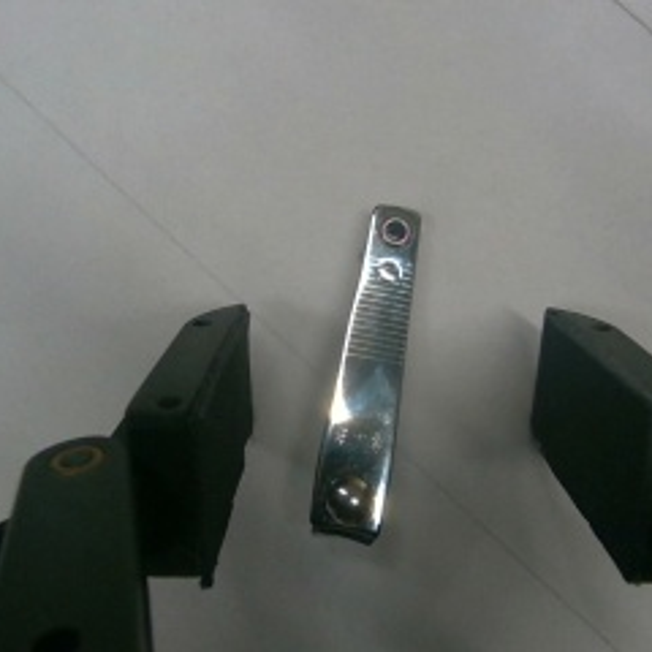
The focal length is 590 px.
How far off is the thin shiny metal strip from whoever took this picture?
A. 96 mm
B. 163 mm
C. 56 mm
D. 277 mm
A
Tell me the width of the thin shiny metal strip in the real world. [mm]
10 mm.
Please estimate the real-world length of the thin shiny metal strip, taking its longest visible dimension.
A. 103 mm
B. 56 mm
B
